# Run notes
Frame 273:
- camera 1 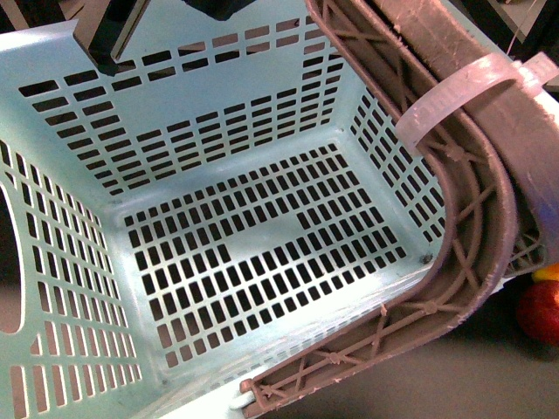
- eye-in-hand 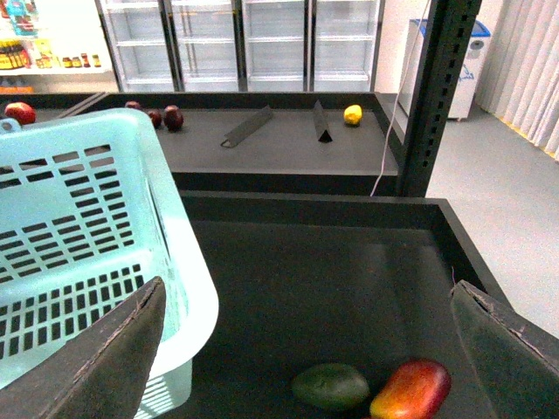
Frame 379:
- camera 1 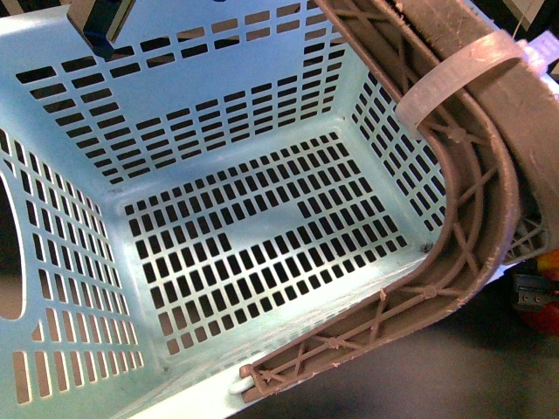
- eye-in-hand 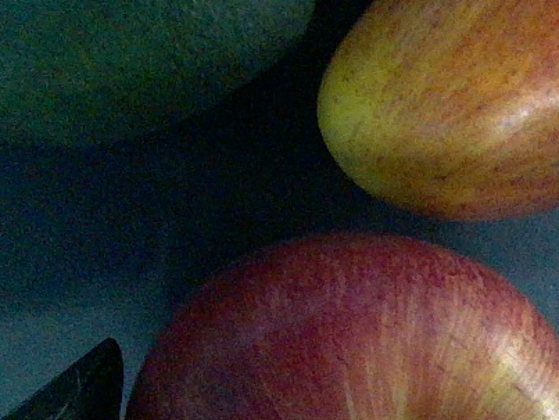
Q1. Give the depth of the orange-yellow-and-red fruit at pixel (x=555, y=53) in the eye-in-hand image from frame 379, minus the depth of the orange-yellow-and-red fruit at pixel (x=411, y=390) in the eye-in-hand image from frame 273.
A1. -13.7 inches

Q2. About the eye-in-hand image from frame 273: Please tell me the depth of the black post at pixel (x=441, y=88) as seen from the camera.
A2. 25.7 inches

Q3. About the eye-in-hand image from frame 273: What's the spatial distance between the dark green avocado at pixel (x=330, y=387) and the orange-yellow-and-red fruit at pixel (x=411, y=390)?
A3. 4.0 inches

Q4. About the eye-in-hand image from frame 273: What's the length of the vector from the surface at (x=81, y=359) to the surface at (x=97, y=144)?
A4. 13.9 inches

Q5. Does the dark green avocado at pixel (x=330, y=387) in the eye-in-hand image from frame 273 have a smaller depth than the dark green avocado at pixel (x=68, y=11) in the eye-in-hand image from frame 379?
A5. no

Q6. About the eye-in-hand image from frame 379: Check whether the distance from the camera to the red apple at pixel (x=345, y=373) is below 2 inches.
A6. no

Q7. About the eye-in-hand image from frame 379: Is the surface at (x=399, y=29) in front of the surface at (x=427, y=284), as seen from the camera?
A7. no

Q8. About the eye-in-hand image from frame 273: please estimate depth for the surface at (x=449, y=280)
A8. 26.3 inches

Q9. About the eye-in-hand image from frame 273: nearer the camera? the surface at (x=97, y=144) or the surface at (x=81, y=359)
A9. the surface at (x=81, y=359)

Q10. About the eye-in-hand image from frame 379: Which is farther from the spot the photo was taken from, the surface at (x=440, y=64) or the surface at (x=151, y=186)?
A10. the surface at (x=151, y=186)

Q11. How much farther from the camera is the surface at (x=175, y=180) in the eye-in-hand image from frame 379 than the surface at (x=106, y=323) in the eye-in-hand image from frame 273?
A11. 2.2 inches

